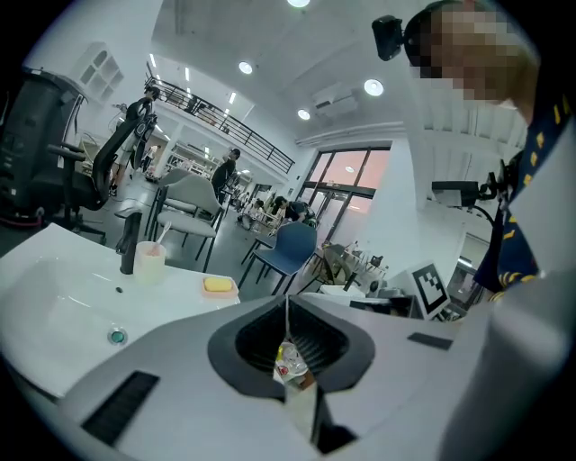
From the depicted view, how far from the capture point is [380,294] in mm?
143

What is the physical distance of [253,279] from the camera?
147.9 centimetres

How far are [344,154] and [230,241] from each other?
202.88 inches

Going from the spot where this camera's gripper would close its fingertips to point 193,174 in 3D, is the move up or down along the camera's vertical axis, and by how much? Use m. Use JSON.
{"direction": "up", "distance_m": 0.532}

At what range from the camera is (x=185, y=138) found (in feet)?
12.398

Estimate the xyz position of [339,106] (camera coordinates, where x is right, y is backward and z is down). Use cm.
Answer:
(179.0, -354.4, -418.2)

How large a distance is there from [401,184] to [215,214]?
389.5 centimetres

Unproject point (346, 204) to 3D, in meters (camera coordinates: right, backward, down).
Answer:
(1.873, -4.109, -0.764)

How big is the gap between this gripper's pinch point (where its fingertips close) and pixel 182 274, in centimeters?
43.9

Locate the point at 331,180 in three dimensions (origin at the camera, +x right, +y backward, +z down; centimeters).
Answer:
(166.8, -483.2, -182.1)

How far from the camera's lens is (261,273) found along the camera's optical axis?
1.410 m

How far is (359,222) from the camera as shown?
3634 mm

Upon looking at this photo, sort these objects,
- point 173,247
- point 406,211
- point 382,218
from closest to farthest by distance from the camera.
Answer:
point 173,247
point 406,211
point 382,218

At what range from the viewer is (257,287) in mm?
1370

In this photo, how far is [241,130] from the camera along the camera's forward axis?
469.1cm

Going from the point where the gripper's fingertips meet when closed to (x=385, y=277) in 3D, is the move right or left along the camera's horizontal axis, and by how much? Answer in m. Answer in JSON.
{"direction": "right", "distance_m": 2.112}

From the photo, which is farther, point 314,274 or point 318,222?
point 318,222

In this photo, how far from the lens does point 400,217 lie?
2558 millimetres

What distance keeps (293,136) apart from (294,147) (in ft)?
1.758

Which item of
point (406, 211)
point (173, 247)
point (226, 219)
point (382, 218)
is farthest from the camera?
point (226, 219)

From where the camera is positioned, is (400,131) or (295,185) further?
(295,185)

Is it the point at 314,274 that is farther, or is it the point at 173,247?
the point at 314,274

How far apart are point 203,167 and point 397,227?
6.722 metres

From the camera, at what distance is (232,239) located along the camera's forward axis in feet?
7.745

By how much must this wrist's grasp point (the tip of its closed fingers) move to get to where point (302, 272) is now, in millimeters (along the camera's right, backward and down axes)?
(292, -2453, 799)

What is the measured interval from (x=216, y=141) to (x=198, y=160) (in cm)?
111.0

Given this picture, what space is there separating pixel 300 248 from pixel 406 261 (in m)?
2.584
